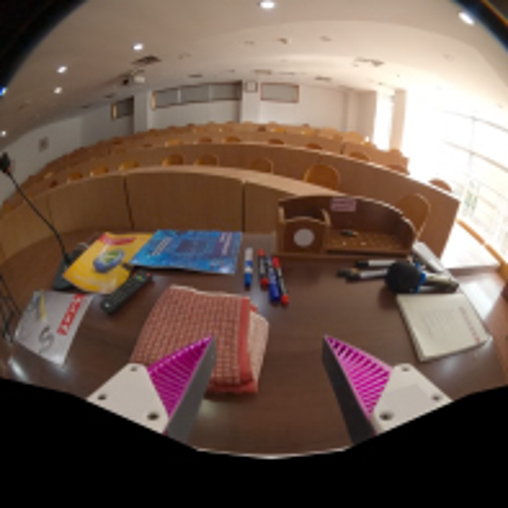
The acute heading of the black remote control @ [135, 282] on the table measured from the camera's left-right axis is 65 degrees.
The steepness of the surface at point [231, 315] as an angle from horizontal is 5 degrees.
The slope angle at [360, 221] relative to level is 84 degrees.
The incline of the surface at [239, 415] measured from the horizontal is 0 degrees.
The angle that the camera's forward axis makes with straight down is 56 degrees.
